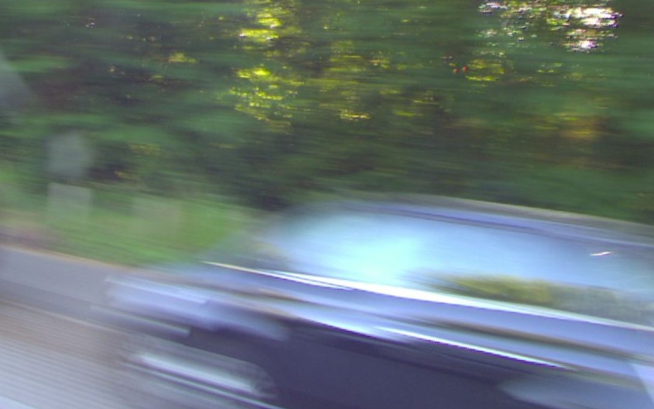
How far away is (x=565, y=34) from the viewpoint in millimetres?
18842

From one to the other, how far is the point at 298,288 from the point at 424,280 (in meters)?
1.36

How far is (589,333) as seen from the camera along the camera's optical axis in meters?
4.07

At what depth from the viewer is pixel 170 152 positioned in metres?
11.7

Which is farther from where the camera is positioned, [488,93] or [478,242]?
[488,93]

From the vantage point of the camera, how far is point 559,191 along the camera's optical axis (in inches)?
628

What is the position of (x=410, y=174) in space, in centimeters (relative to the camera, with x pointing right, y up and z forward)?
(172, 65, 1837)

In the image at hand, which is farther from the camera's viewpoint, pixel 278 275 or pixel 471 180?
pixel 471 180

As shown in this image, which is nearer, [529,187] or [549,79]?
[549,79]

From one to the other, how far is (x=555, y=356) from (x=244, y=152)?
48.2 feet

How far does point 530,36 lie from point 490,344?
12811 mm

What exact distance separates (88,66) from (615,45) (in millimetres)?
8814

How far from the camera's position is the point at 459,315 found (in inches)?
166

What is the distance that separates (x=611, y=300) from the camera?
164 inches

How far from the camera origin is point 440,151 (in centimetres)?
1697

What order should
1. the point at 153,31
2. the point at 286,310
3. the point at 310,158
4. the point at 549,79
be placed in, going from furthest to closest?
the point at 310,158 > the point at 549,79 > the point at 153,31 > the point at 286,310

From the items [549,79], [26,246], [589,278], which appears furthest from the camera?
[549,79]

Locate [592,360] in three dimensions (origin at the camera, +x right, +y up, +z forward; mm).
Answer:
(1161, -670, 4024)

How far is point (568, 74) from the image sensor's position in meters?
14.8

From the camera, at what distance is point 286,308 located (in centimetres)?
441

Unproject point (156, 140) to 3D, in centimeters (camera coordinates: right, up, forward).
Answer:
(-248, 90, 1172)

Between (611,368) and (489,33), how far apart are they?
12623mm

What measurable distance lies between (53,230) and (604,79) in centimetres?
926
